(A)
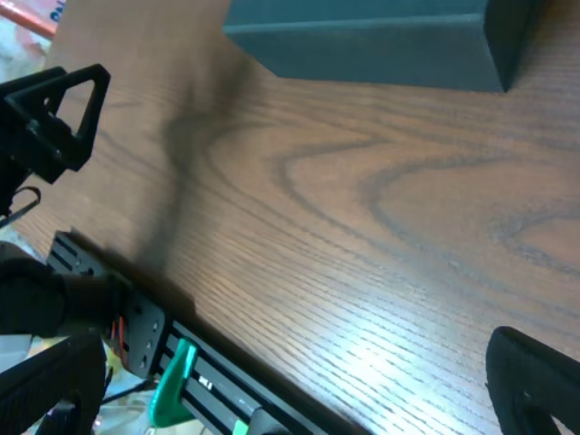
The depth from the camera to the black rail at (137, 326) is 0.39 m.
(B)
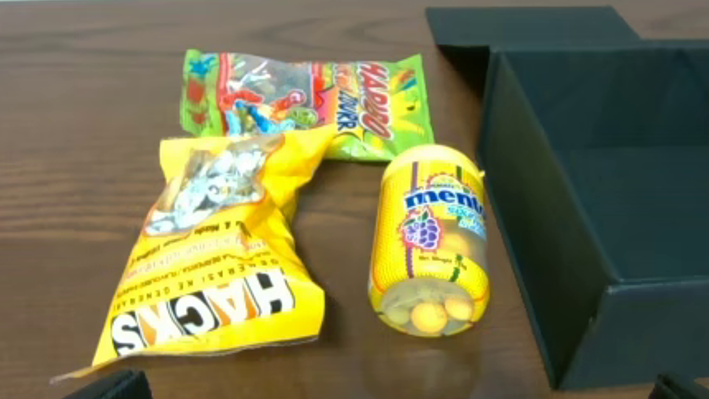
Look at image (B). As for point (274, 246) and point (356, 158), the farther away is point (356, 158).
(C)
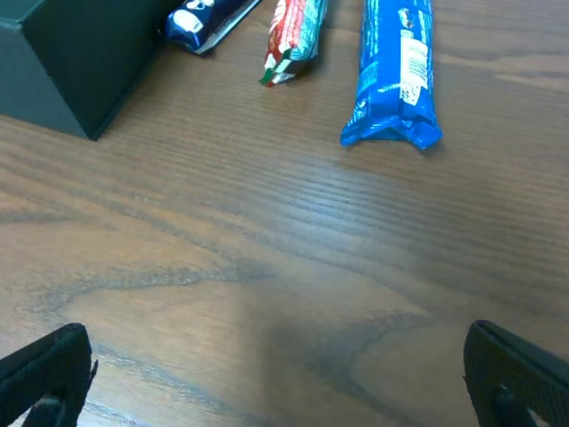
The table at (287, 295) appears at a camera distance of 0.19 m.
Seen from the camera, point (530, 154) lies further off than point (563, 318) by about 0.05 m.
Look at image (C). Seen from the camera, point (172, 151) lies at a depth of 0.23 m.
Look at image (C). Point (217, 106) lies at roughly 0.25 m from the camera.
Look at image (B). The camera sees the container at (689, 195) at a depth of 0.33 m.
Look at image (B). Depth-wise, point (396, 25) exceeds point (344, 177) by 0.17 m.
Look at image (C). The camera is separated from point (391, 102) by 0.21 m.
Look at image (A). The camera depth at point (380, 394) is 0.26 m.
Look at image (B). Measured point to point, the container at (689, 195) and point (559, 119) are 0.10 m apart.
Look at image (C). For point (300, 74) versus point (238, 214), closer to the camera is point (238, 214).
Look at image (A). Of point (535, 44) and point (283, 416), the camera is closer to point (535, 44).
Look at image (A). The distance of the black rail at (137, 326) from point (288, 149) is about 0.23 m.
